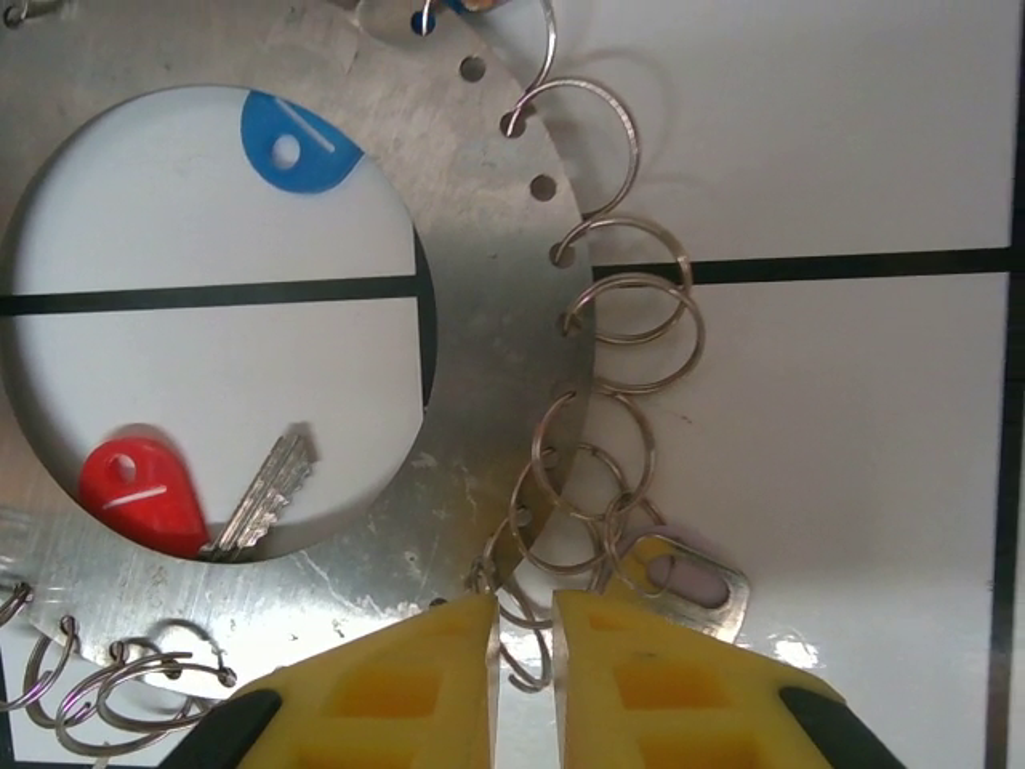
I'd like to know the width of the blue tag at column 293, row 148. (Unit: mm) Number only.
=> 14
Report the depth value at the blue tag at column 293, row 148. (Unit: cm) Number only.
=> 11.4
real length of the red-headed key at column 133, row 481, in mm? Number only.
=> 28
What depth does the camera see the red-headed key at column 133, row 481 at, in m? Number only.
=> 0.124
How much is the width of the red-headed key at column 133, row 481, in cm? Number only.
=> 2.0
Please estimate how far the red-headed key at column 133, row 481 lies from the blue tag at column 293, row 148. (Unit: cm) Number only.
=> 7.2
